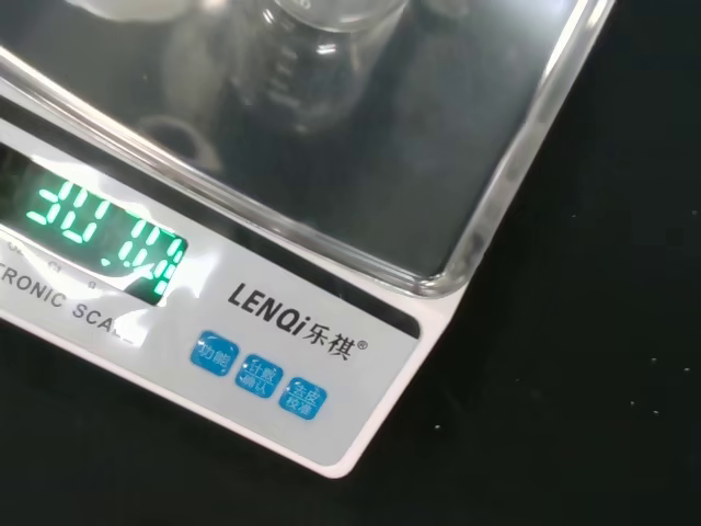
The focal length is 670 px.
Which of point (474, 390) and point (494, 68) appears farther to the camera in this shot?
point (474, 390)

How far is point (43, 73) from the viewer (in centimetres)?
18.2

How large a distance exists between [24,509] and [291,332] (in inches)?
4.40

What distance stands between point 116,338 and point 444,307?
0.345 feet

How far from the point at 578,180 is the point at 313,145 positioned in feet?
0.450

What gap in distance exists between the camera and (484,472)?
0.871ft

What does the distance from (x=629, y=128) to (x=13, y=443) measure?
10.58 inches

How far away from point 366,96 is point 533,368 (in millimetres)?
137

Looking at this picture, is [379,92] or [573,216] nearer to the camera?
[379,92]

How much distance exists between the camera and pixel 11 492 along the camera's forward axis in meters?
0.229

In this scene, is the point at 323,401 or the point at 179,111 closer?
the point at 179,111

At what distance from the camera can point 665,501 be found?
0.922ft

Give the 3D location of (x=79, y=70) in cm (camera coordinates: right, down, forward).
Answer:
(-7.5, -5.3, 18.5)

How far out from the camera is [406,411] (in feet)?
0.855

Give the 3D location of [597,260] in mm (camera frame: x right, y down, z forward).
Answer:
(102, -2, 282)

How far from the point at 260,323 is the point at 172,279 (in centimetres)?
3.0

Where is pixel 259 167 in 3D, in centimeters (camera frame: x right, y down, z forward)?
(-2.7, -2.8, 19.1)

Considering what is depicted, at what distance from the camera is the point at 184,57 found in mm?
192

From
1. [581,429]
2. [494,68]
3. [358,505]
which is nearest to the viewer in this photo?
[494,68]

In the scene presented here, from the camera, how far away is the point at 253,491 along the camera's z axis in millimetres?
246

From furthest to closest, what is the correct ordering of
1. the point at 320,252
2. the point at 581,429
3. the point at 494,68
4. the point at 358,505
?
the point at 581,429
the point at 358,505
the point at 494,68
the point at 320,252

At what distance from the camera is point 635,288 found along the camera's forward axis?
0.285 m

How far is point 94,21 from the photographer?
7.38 inches
